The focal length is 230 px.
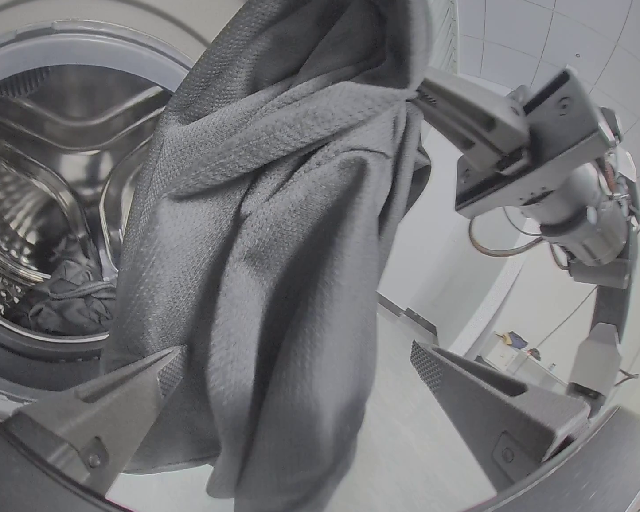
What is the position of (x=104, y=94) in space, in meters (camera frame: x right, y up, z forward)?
(-0.323, 0.240, 0.205)

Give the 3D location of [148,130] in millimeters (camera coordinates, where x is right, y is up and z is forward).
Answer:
(-286, 206, 287)

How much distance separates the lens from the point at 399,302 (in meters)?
2.50

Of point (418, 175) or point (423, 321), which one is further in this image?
point (423, 321)

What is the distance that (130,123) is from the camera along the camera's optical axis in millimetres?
254

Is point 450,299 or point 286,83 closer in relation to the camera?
point 286,83

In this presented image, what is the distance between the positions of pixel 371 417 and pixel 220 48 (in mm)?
1070

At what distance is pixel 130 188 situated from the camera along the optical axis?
318mm

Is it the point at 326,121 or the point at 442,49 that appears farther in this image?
the point at 442,49

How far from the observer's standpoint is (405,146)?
0.301ft

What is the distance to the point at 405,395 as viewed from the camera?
108.1 cm

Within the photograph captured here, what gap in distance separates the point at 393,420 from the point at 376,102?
113.4 cm

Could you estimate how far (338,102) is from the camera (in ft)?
0.20

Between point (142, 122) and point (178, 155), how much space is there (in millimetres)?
356

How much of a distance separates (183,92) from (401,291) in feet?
8.64

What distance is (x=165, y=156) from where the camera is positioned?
0.07m

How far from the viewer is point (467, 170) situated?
0.14 metres

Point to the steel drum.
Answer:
(22,183)
